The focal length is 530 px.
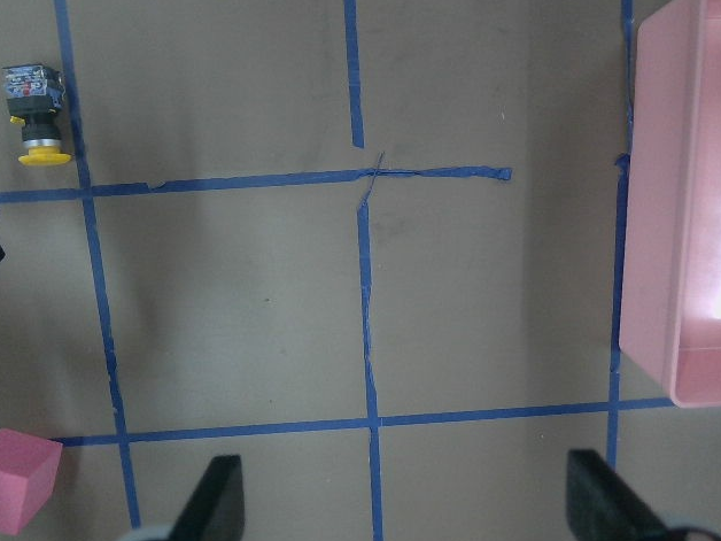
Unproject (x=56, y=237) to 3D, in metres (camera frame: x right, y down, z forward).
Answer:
(-0.272, -0.030, 0.477)

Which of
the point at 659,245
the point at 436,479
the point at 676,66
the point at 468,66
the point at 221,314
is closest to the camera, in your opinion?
the point at 676,66

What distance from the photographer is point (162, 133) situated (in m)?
0.463

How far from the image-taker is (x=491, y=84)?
1.513ft

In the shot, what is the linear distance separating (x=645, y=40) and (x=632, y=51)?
17 mm

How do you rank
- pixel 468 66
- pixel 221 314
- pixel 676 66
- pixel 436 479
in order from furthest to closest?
pixel 436 479 → pixel 221 314 → pixel 468 66 → pixel 676 66

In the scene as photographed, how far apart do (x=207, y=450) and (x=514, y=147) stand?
1.330ft

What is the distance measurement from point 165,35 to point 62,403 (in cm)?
35.1

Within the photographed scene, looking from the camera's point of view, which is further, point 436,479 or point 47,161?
point 436,479

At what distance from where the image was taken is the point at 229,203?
0.475m

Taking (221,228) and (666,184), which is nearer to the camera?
(666,184)

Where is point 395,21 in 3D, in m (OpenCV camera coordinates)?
(0.029, -0.210, 0.450)

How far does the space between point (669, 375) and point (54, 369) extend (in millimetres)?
533

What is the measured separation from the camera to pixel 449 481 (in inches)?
20.86

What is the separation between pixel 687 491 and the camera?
53.8 cm

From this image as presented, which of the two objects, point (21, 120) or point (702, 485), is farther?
point (702, 485)

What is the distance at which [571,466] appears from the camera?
0.463 feet

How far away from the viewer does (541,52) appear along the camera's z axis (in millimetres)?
457

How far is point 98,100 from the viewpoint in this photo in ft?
1.499

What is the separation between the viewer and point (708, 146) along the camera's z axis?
47.3 centimetres

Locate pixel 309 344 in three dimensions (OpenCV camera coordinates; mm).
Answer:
(-48, 69, 500)

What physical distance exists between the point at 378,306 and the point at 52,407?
0.325 m

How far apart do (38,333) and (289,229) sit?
25.4cm
